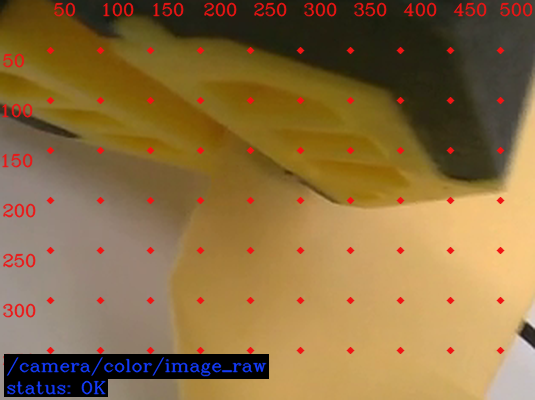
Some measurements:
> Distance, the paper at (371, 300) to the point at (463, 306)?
About 2.1 cm
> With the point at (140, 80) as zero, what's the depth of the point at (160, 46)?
About -2.6 cm
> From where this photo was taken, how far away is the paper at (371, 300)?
About 12.5 cm
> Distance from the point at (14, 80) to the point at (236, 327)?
About 5.8 cm
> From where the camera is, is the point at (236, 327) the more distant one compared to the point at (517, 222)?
No
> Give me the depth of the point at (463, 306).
About 13.3 cm
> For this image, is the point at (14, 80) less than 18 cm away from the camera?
Yes
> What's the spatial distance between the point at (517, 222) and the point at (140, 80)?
About 10.2 cm
